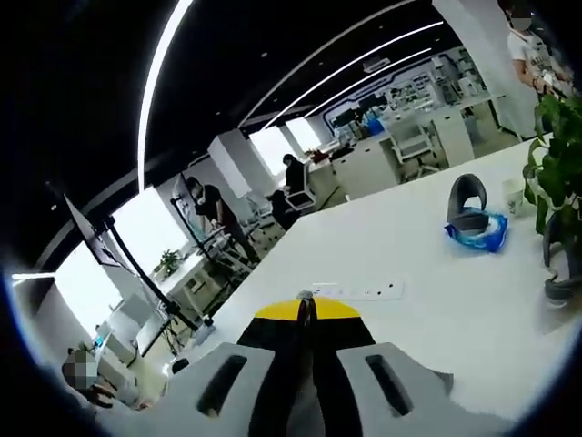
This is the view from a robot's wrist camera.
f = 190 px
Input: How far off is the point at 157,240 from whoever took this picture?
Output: The point at 157,240 sits about 342.5 centimeters away.
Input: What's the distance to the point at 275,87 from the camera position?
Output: It's 347.7 centimeters away.
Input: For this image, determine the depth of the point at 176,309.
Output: I'd estimate 77.4 centimeters.
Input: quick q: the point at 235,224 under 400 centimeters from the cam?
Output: yes
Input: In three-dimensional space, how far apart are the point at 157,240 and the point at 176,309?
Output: That's roughly 369.5 centimeters.
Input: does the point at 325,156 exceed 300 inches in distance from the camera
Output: no
